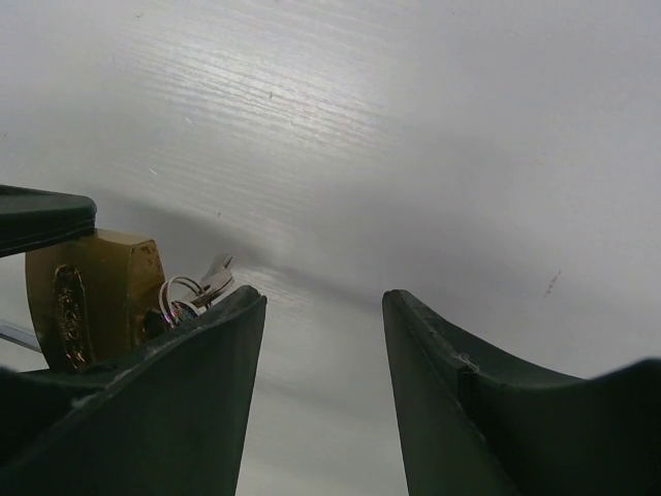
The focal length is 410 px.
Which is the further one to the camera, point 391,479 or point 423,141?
point 391,479

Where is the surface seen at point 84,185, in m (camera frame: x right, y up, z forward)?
(-0.133, 0.033, 0.220)

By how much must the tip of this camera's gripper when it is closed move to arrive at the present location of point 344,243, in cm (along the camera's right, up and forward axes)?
(1.1, 2.0, 7.2)

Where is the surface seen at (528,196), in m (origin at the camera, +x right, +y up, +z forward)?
(0.107, 0.026, 0.214)

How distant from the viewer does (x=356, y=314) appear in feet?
0.75

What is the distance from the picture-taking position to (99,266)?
11.7 cm

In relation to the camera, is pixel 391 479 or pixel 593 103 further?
pixel 391 479

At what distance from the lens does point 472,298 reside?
225 millimetres

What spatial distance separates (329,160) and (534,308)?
14.0 cm

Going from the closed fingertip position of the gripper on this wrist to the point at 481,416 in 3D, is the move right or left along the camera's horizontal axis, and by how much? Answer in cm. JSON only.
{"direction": "right", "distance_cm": 2.4}

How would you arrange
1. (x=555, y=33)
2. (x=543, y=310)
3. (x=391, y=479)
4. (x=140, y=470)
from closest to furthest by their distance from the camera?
(x=140, y=470) → (x=555, y=33) → (x=543, y=310) → (x=391, y=479)

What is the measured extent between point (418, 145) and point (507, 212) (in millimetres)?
60

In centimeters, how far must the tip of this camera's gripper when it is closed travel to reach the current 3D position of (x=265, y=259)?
8.2

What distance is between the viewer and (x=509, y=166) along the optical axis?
0.21 meters

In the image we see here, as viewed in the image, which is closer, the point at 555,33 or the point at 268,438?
the point at 555,33

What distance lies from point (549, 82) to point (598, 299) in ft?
0.40

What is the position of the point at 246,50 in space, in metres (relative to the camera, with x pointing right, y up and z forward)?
(-0.042, 0.099, 0.206)

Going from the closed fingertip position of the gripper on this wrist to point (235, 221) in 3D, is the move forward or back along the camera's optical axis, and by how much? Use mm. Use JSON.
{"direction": "forward", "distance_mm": 72}

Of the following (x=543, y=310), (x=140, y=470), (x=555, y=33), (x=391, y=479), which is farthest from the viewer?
(x=391, y=479)

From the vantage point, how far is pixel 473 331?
0.23 meters

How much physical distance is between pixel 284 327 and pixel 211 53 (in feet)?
0.50

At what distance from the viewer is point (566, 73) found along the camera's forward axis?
0.667 feet

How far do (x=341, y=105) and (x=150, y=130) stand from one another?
0.10 m

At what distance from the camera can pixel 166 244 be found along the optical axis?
224 mm

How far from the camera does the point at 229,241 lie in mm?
223

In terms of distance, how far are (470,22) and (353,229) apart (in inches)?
4.70

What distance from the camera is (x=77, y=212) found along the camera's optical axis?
0.12m
